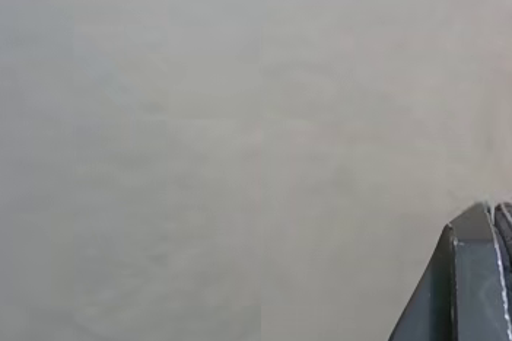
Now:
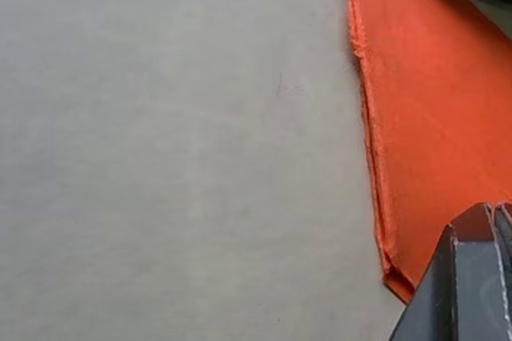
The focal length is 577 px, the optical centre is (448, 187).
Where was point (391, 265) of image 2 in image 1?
out of view
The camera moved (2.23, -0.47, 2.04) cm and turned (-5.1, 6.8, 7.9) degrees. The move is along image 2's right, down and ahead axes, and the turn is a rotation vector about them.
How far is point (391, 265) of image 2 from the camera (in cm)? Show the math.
In image 1: out of view, so can't triangulate
Depth by eye ≈ 10.0 cm
